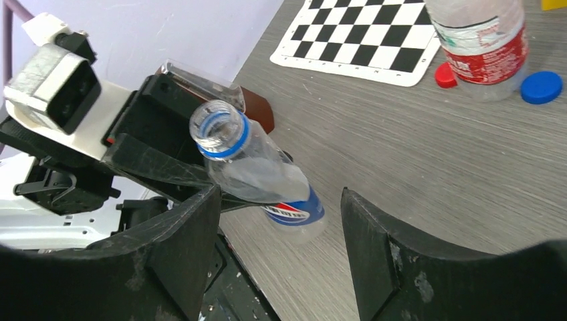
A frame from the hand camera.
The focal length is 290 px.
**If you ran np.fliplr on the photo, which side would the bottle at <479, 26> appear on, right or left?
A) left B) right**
A) left

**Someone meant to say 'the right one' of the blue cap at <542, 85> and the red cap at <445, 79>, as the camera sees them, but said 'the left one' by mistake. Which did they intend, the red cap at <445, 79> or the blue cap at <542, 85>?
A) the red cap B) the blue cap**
B) the blue cap

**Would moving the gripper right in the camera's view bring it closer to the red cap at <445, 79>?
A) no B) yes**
B) yes

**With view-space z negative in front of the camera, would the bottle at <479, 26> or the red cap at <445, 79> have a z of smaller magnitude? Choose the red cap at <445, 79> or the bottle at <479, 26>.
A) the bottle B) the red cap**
A) the bottle

